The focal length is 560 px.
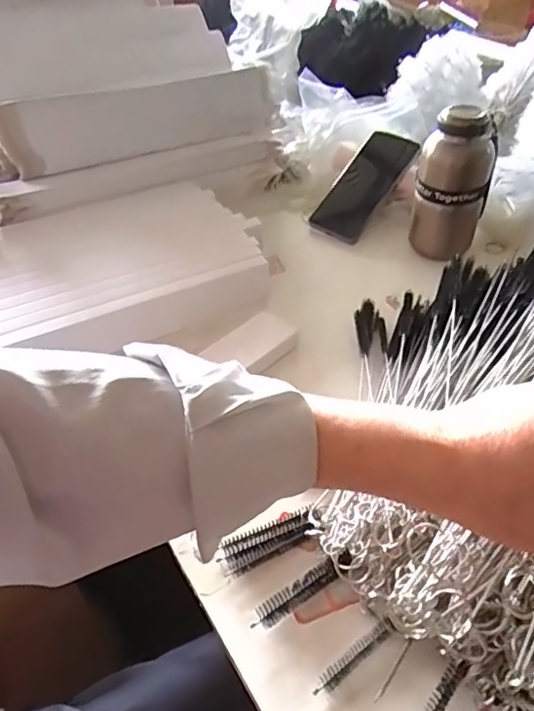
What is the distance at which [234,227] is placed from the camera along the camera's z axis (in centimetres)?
63.3

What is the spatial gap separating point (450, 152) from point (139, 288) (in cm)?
35.4

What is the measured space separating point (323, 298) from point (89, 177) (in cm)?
33.1

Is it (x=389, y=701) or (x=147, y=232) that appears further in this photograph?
(x=147, y=232)

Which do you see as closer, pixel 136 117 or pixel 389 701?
pixel 389 701

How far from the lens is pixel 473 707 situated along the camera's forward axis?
0.33m

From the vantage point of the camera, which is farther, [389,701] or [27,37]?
[27,37]

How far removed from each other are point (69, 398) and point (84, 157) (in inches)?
20.55

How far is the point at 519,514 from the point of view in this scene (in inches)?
9.64

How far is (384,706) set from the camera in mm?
331

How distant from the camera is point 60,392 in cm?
25.8

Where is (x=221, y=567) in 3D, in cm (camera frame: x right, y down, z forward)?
(-3.3, 15.2, 39.8)

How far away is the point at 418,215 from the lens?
648 millimetres

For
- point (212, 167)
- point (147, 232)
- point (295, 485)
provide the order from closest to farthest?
point (295, 485)
point (147, 232)
point (212, 167)

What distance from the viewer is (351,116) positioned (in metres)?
0.75

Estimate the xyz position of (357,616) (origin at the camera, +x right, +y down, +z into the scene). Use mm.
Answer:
(60, 175, 373)

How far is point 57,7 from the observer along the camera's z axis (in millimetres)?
896

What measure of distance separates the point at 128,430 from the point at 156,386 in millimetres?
24

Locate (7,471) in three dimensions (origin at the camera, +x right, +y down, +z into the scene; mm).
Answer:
(-117, 52, 250)

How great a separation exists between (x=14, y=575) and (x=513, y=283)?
1.392ft

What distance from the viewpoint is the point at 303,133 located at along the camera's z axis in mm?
786

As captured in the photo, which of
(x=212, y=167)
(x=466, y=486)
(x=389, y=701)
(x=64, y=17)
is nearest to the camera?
(x=466, y=486)

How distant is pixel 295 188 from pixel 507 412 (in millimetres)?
578
